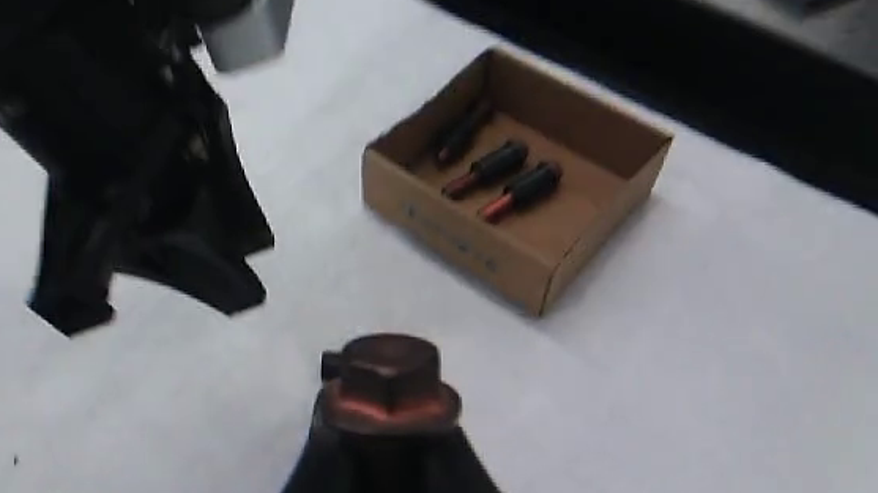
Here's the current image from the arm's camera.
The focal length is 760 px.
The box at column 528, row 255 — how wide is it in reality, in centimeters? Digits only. 14.8
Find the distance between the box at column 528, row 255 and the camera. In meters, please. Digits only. 0.434
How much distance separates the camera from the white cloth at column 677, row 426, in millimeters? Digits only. 427
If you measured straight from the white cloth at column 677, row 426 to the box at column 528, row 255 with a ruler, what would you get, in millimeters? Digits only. 124
